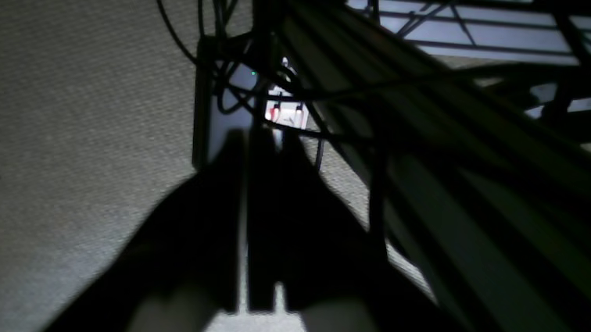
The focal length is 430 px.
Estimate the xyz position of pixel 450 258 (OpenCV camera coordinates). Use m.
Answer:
(0.061, 0.037, 0.170)

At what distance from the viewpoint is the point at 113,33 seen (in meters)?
0.558

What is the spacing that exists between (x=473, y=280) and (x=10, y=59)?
0.621 m

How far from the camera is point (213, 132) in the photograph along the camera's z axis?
60.2cm

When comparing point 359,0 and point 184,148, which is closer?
point 359,0

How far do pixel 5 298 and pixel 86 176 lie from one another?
0.321 metres

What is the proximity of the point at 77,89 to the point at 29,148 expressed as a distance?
0.409 ft

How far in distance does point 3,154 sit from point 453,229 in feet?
2.175

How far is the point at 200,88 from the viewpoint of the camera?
600mm

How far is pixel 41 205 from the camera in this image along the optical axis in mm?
654

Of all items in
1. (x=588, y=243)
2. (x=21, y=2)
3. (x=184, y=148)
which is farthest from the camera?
(x=184, y=148)

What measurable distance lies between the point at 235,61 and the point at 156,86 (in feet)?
0.418

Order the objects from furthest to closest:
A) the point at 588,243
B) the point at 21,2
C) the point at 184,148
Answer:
the point at 184,148 > the point at 21,2 > the point at 588,243

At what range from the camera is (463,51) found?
0.582 metres

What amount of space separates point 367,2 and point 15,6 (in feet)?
1.443

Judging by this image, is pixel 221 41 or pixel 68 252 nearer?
pixel 221 41

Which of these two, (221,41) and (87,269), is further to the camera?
(87,269)

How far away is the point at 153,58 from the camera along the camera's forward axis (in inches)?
22.88

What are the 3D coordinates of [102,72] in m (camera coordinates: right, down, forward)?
(-0.267, -0.129, 0.578)

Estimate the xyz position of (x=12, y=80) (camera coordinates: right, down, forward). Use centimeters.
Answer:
(-38.8, -11.7, 56.1)

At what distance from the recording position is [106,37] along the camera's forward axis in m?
0.558

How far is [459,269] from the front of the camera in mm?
166

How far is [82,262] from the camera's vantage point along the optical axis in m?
0.719
